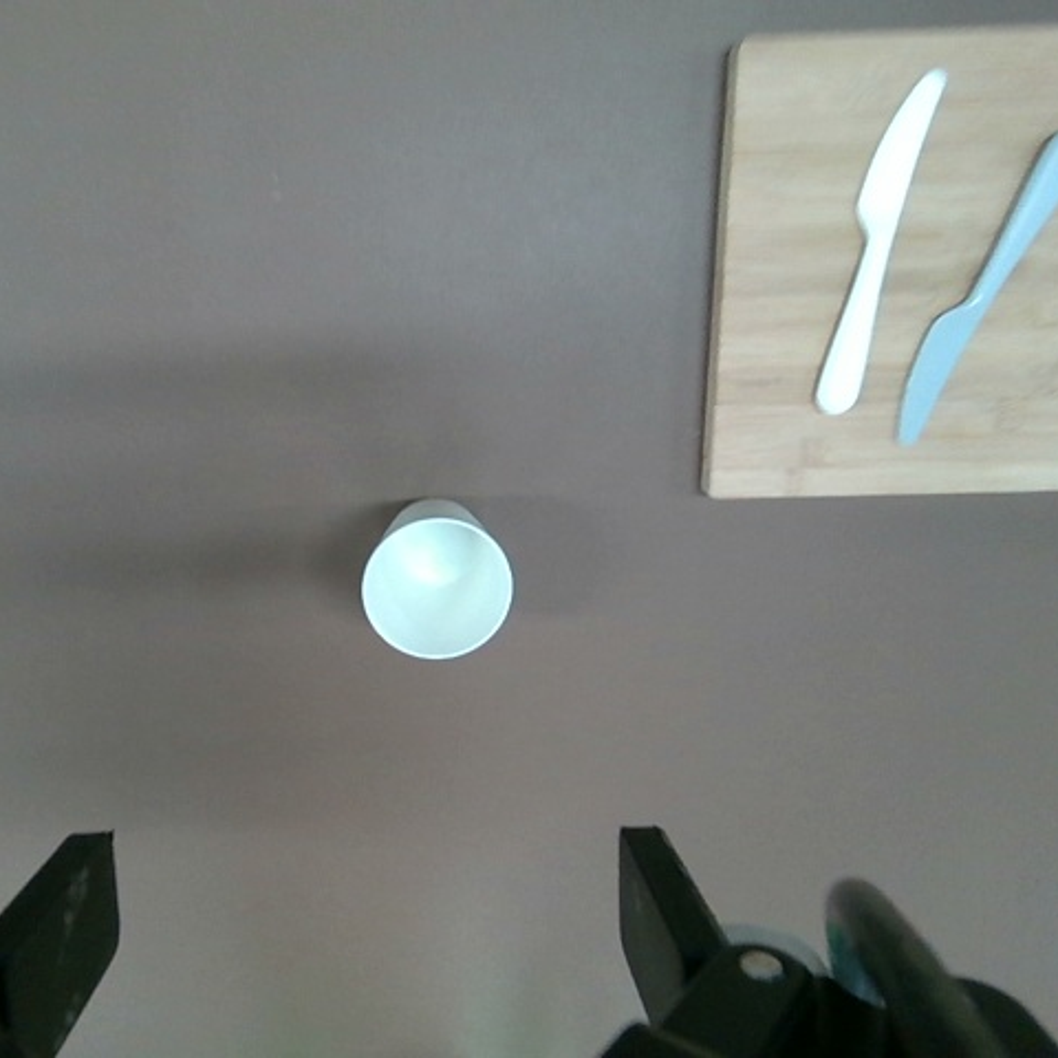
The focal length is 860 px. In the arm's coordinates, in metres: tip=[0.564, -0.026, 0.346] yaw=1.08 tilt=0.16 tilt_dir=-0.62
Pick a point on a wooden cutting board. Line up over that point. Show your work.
Wooden cutting board: pixel (772, 263)
Going straight down, the gripper lands at: (411, 471)
Offset right in the picture: about 0.196 m
Offset up in the picture: about 0.115 m
Picture right, in the arm's axes = (cos(yaw), sin(yaw)) = (cos(1.08), sin(1.08)) = (0.471, 0.882)
Picture up, in the arm's axes = (-sin(yaw), cos(yaw)) = (-0.882, 0.471)
Move = offset right * picture right + offset up * picture up = 0.196 * (0.471, 0.882) + 0.115 * (-0.882, 0.471) = (-0.009, 0.227) m
New position = tip + move = (0.564, -0.026) + (-0.009, 0.227) = (0.555, 0.201) m
Distance to move = sqrt((-0.009)^2 + 0.227^2) = 0.227 m
Lined up before the move (within 0.02 m)? 0.227 >= 0.02, so no
